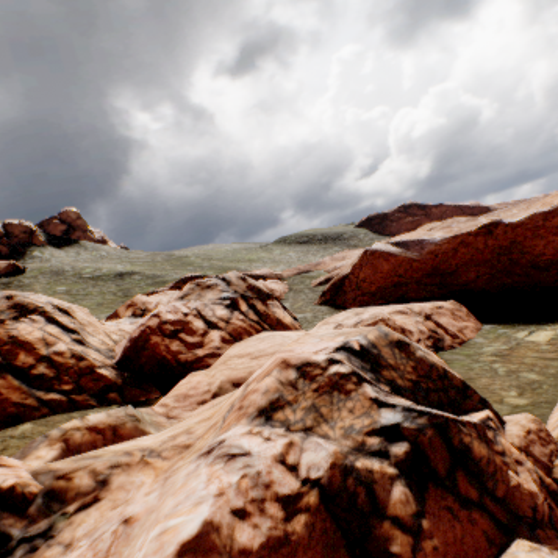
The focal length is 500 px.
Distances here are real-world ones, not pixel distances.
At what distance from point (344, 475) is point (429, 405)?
19.0 ft

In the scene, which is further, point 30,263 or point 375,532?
point 30,263

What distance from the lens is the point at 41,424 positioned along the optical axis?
26813 millimetres

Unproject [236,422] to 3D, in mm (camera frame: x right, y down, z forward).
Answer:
(-1246, 4321, 14394)

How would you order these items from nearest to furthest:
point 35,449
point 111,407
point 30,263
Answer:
point 35,449, point 111,407, point 30,263

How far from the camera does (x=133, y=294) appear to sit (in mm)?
62179

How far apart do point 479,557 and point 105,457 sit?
12807 mm

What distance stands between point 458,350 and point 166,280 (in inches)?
1738

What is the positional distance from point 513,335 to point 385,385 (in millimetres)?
23414

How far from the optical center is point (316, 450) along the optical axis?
1200cm

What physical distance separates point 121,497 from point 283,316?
25.3 metres

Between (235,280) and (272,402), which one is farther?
(235,280)

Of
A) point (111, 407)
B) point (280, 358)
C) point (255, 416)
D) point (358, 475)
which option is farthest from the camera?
point (111, 407)

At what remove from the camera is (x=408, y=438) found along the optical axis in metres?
12.4

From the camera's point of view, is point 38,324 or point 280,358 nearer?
point 280,358

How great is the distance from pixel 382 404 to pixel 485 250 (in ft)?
116

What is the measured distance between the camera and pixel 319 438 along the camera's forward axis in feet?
41.5

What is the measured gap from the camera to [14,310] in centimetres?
3398

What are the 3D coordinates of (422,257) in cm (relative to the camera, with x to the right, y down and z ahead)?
(1295, -167, 4526)

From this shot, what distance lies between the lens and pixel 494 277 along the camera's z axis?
45861 millimetres

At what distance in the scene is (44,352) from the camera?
30.5 meters

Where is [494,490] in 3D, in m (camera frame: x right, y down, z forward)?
(5.92, 5.82, 12.93)

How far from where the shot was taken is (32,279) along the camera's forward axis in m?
69.7
